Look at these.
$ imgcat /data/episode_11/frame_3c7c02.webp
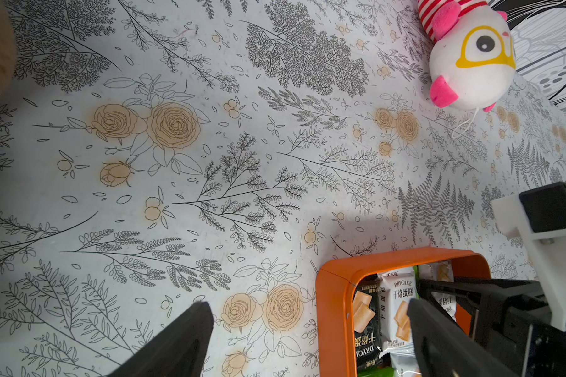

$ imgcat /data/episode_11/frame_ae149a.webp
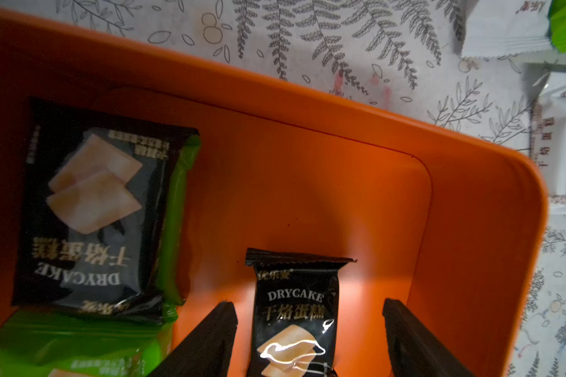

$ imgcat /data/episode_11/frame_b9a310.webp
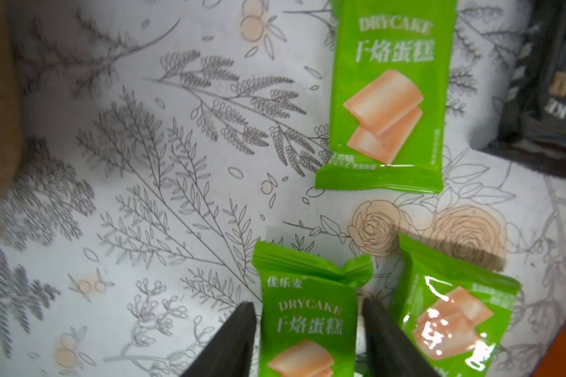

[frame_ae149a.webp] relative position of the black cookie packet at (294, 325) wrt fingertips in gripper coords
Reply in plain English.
0.6cm left, 1.6cm down and 0.4cm forward in the hand's frame.

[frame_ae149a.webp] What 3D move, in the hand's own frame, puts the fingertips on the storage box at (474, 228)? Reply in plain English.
7.3cm right, 3.2cm up and 1.4cm forward from the fingertips.

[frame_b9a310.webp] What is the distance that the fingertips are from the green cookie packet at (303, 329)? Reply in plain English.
The gap is 1.0cm.

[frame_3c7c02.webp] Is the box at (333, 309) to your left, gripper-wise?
no

